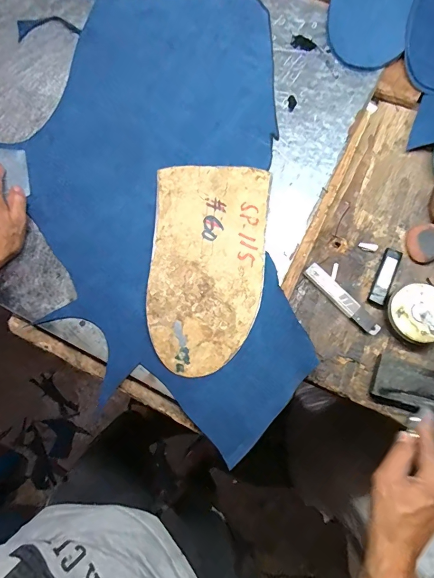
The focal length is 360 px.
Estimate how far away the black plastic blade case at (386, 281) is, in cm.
48.1
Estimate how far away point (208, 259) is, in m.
0.46
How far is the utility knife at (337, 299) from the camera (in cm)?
48.0
